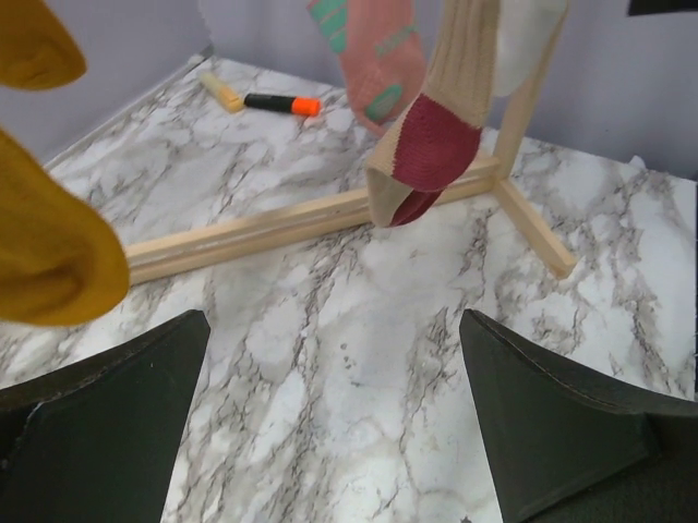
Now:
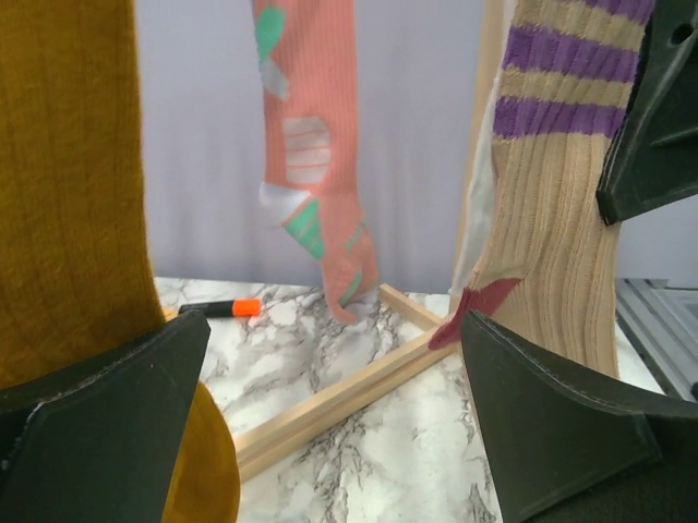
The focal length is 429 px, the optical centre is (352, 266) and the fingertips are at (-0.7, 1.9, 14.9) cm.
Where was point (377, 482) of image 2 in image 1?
[363, 282]
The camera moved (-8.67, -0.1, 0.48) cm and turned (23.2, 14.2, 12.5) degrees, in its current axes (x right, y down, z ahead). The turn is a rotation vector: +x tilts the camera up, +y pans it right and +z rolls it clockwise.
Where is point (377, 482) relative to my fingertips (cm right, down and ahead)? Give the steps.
In image 1: (363, 282)
Lens distortion: small
Without the rotation = (363, 282) rotated by (-23.2, -14.2, -12.5) degrees = (274, 481)
Disparity in x = 274 - 377 = -103 px
Pixels from centre = 274 - 352 = -78 px
Depth = (focal length * move right - pixels from centre * move ahead) / disparity = (429 * (-8.67) - (-78) * 0.48) / (-103) = (-3719.43 - (-37.44)) / (-103) = -3681.99 / (-103) = 35.7 cm
Right of the camera = (x - centre x) * depth / focal length = (377 - 352) * 35.7 / 429 = 2.1 cm
Down from the camera = (y - centre y) * depth / focal length = (482 - 266) * 35.7 / 429 = 18.0 cm
From the fingertips = (right, down, depth) - fingertips = (2.1, 18.0, 35.7) - (-0.7, 1.9, 14.9) = (2.8, 16.1, 20.8) cm
Between the fingers? no
